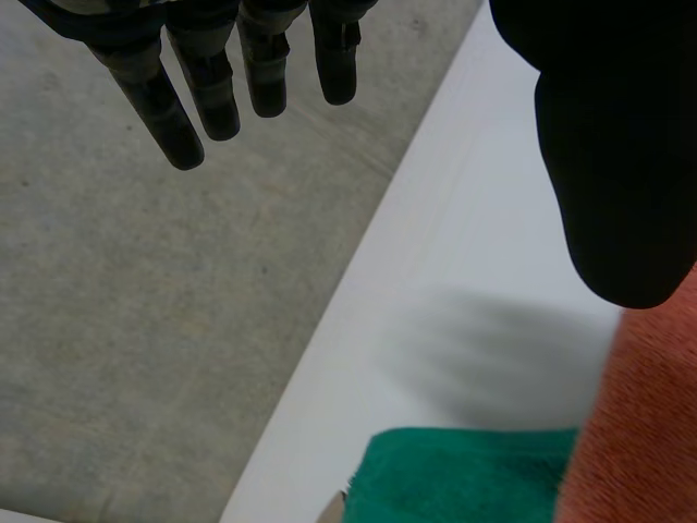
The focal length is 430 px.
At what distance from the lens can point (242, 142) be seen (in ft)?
1.770

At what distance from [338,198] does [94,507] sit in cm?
48.2

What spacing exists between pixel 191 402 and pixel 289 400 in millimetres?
122

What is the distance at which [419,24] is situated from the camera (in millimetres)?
621

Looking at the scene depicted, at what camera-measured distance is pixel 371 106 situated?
601mm

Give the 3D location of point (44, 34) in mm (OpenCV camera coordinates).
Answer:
(-327, -247, 455)

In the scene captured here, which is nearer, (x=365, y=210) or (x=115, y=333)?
(x=115, y=333)

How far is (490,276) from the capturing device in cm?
36.2

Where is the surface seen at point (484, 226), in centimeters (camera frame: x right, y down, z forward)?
(12.7, -3.7, 40.2)

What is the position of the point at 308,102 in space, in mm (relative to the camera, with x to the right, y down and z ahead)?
(-54, -216, 568)

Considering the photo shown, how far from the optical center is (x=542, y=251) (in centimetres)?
32.7

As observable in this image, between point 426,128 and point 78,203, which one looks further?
point 426,128

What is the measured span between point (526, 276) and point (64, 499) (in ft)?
1.824

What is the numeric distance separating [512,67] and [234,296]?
0.432m

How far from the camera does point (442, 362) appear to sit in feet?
1.183

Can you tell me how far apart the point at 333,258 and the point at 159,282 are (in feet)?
0.737

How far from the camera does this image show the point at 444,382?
0.349m

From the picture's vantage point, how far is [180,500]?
536mm

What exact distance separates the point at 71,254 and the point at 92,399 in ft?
0.556

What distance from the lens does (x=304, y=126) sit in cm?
56.8

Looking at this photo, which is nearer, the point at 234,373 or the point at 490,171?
the point at 490,171
